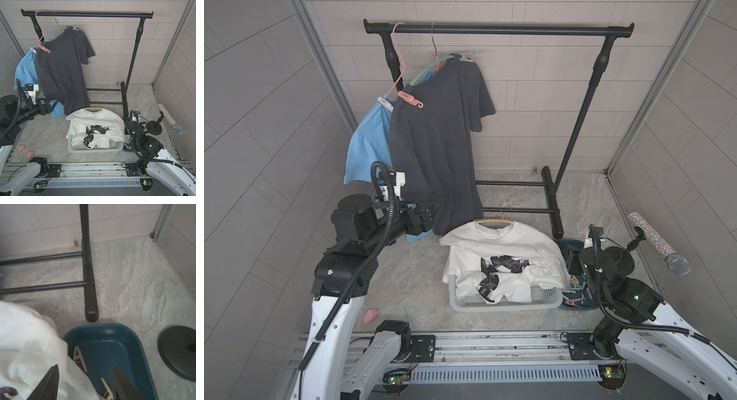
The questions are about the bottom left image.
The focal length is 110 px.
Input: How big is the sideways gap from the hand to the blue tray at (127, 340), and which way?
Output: Maybe 9.7 centimeters right.
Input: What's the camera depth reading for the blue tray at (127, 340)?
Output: It's roughly 25.4 centimeters from the lens.
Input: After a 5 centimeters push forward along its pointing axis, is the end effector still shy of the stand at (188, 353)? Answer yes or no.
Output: Yes.
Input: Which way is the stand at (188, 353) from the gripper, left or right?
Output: The stand at (188, 353)? right.
